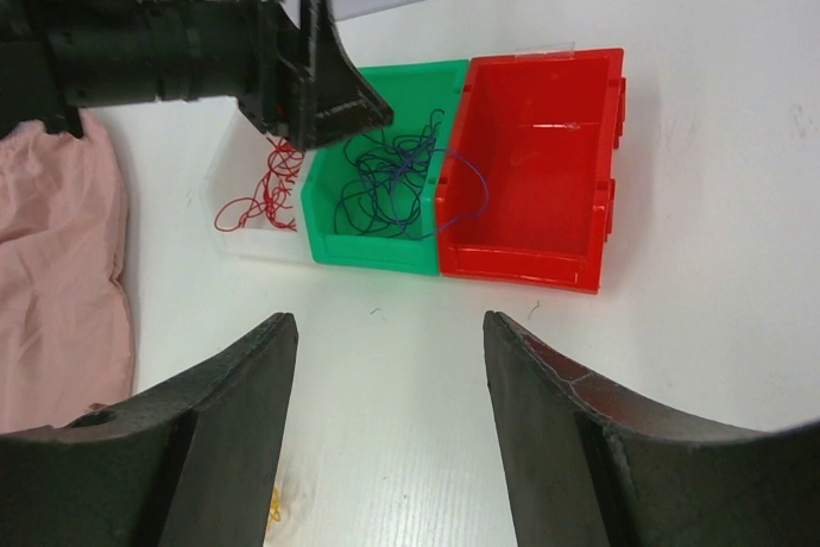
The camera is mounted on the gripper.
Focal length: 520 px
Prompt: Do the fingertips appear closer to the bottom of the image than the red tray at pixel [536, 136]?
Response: Yes.

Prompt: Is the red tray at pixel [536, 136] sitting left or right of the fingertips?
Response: Right.

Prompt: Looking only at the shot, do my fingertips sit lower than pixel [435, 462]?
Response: No.

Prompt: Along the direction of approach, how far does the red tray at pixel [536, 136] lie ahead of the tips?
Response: 30.3 centimeters.

